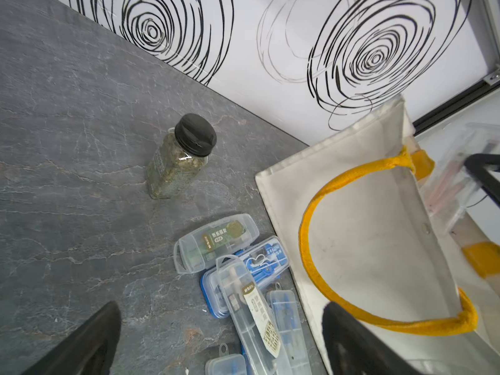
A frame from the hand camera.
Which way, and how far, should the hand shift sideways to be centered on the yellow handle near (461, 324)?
8.6 inches right
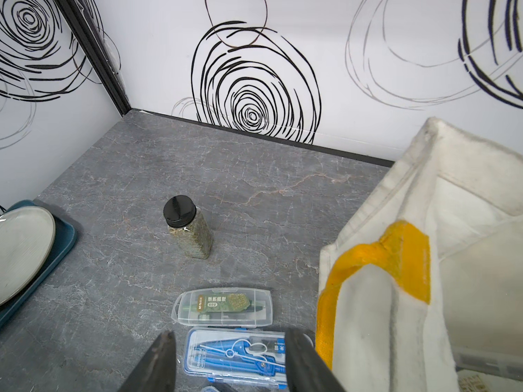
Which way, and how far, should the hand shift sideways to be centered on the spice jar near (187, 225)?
2.3 inches left
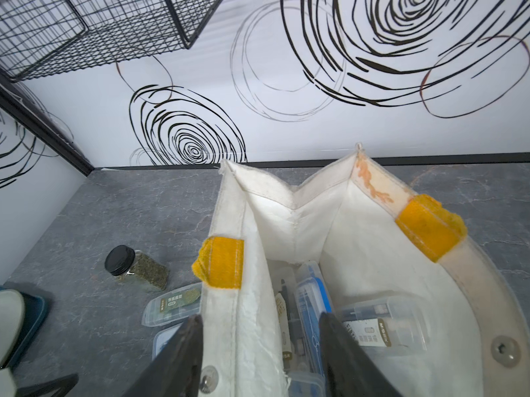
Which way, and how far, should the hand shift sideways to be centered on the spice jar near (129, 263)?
8.1 inches left
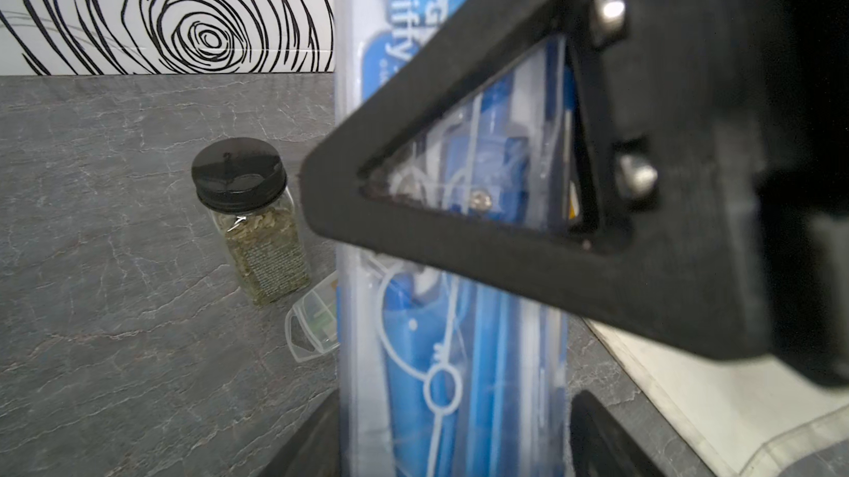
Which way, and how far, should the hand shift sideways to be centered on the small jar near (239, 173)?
4.6 inches left
